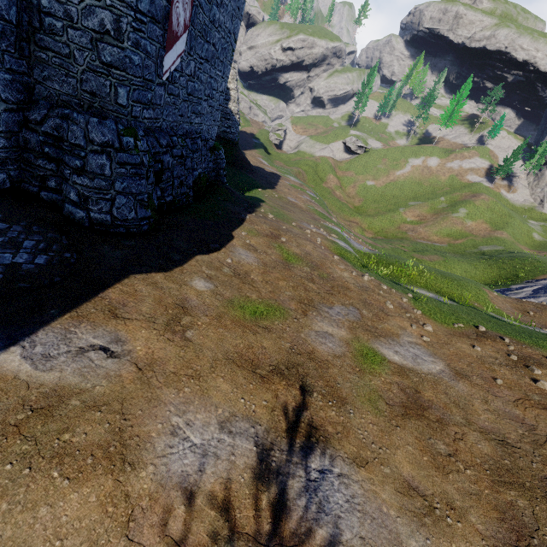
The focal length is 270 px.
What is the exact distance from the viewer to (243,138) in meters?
62.3

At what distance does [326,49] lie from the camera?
78.0m

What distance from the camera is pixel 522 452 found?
18.3ft

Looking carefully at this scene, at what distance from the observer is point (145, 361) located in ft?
15.8

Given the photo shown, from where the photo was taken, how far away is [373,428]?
5414 mm

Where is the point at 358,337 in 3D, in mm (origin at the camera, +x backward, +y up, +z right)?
(-7914, -1842, 2461)

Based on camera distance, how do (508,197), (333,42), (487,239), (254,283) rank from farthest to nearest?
(333,42) > (508,197) > (487,239) > (254,283)

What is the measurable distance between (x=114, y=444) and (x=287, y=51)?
9907 cm

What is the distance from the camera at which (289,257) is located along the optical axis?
1097 cm

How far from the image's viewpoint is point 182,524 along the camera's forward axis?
335 centimetres

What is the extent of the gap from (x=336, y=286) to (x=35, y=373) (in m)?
8.55

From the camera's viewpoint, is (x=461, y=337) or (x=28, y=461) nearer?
(x=28, y=461)

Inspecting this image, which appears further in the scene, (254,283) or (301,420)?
(254,283)

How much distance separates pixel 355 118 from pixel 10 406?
91755 mm

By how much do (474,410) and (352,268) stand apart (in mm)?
7001

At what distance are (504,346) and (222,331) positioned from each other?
963cm

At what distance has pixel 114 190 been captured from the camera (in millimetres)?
7809

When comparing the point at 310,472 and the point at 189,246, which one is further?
the point at 189,246

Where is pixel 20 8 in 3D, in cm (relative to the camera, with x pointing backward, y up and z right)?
(-682, 660, -630)

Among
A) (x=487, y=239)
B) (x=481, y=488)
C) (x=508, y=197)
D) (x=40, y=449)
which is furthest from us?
(x=508, y=197)

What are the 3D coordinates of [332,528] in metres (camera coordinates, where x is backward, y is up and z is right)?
(-3.83, -3.57, 0.83)

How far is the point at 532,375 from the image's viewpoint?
802cm

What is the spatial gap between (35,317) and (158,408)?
2842mm
